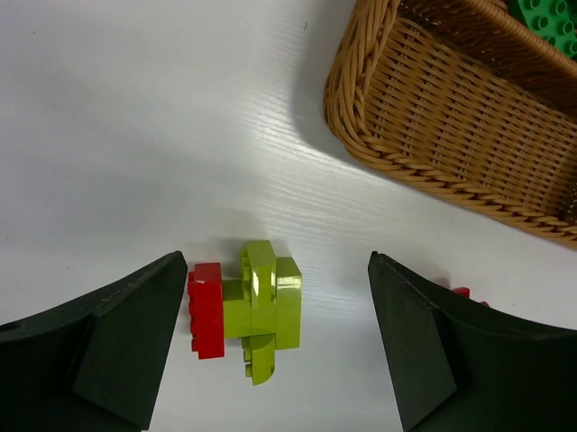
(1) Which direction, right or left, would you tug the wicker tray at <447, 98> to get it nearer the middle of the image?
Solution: left
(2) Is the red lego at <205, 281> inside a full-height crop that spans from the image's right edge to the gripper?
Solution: no
